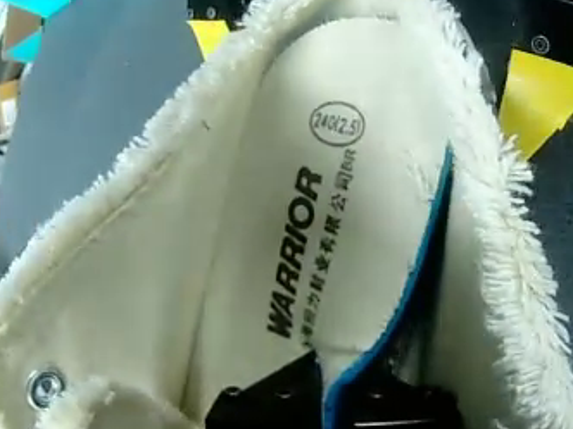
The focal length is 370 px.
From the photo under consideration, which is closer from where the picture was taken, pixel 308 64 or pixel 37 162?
pixel 308 64

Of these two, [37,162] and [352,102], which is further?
[37,162]

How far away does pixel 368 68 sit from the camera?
0.09m

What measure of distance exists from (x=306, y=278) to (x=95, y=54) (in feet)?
0.86

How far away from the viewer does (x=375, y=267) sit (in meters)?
0.09

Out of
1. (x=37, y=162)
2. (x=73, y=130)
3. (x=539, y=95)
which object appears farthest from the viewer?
(x=37, y=162)

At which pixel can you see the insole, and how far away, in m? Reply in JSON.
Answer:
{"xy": [314, 211], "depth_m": 0.100}

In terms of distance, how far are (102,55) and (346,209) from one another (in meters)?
0.24

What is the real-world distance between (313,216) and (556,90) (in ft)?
0.23

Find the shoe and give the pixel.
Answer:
(113, 305)

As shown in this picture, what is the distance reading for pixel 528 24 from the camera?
6.0 cm

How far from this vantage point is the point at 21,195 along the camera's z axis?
12.25 inches

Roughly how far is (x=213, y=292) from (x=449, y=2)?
0.427ft

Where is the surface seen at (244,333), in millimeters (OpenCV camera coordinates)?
(-13, 36, 106)

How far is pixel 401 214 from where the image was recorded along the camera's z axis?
9.0 cm

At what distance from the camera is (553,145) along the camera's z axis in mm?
88

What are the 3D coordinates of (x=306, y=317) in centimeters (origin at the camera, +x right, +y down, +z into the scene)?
(0.5, 3.0, 10.2)

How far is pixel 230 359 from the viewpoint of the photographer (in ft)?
0.34

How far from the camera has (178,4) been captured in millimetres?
192
